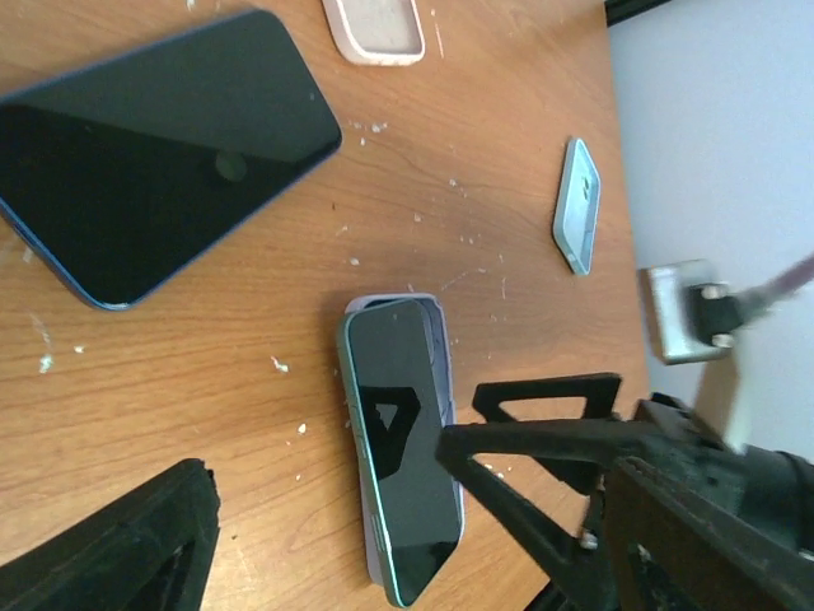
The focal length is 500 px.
To hold on to the phone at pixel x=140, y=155 for as long as possible while panning, which way should the camera go, left or right?
left

If the photo were mistakenly rotated 180 degrees and then flipped top-to-bottom, which side of centre would the phone be on, left or right?
right

